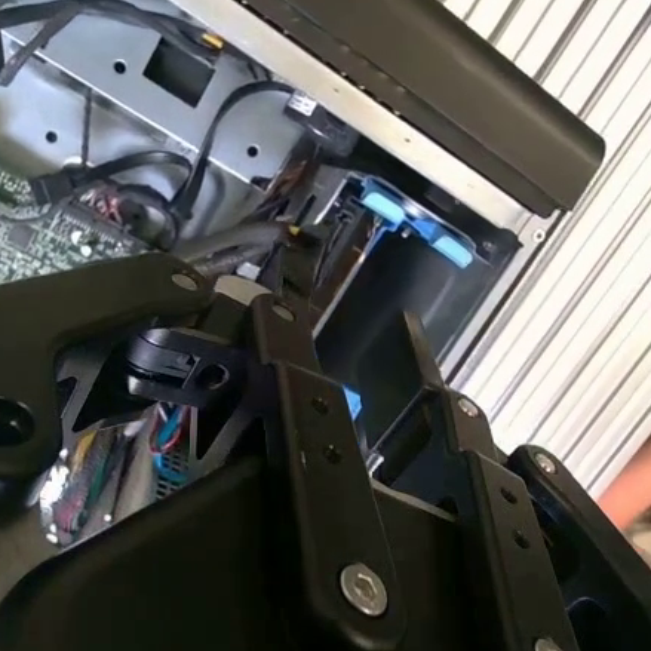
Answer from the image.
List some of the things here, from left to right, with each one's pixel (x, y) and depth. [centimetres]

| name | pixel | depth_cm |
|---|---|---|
| black cable | [48, 189] | 28.9 |
| multicolored wire bundle | [166, 433] | 27.6 |
| black cable | [186, 197] | 25.8 |
| black cable | [267, 211] | 26.2 |

